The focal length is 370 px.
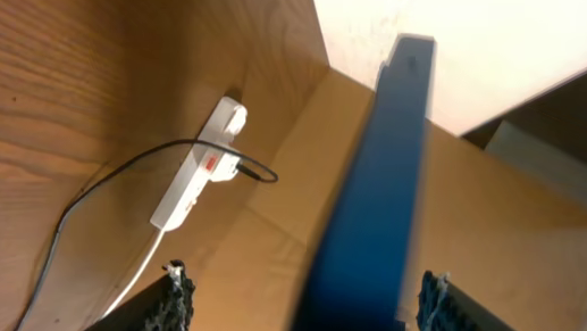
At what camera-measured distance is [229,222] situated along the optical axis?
91.2cm

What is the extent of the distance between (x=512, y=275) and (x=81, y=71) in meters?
0.882

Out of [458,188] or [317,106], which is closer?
[458,188]

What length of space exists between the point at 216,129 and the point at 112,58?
0.212m

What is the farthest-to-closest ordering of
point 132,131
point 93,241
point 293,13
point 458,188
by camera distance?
point 458,188
point 293,13
point 93,241
point 132,131

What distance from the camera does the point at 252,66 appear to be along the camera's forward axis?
1.762 ft

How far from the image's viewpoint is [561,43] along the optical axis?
41.1 centimetres

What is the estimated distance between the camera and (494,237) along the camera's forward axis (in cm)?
80.6

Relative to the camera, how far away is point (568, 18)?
1.213 feet

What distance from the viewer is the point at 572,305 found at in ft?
2.500

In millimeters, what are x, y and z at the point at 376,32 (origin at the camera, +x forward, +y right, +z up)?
(600, 137, 218)

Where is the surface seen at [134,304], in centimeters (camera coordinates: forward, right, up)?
(7.6, -3.2, -2.8)

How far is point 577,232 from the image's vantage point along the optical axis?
30.32 inches

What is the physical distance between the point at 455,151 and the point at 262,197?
0.475 m

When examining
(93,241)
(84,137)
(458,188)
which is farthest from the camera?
(458,188)

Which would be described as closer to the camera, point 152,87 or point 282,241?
point 152,87

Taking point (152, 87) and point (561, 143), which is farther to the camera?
point (561, 143)

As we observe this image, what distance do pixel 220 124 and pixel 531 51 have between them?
411 mm

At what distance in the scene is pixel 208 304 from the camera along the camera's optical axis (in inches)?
36.99

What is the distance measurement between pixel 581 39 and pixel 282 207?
2.227 feet

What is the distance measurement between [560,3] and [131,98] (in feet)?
1.413

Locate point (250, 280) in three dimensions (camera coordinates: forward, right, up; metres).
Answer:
(0.923, -0.106, -0.285)

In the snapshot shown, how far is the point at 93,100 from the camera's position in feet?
1.010
